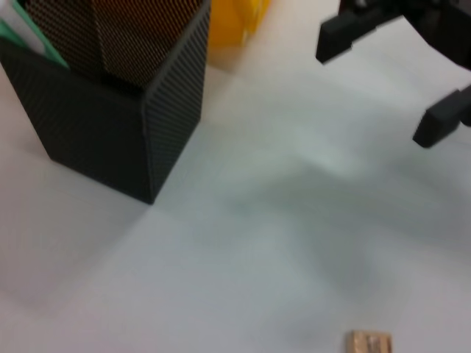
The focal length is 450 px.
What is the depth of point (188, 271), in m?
0.260
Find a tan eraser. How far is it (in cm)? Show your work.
Position in the image: (370, 343)
Endpoints: (345, 341), (391, 341)
Size in pixels = 391 - 345 = 46 px
True size: about 2.5 cm
Distance from the camera = focal length * true size / size in pixels = 450 * 2.5 / 46 = 24.5 cm
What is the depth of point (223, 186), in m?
0.286
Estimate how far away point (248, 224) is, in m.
0.277
